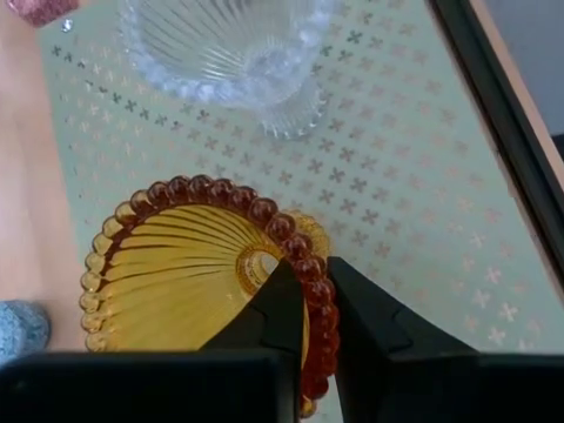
The point at (542, 161) lies at roughly 274 mm from the camera.
From the viewpoint of this photo, the point at (425, 188) is 171 mm away.
In camera coordinates, the point at (476, 45) has a depth of 299 mm.
The point at (47, 253) lies at a distance from the point at (313, 330) of about 378 mm.
The Euclidean distance from the point at (425, 188) to the point at (1, 49) measures 487 mm.
In the comparison between the point at (319, 207) and the point at (313, 330), the closer to the camera is the point at (313, 330).
The point at (47, 253) lies at roughly 371 mm from the camera.
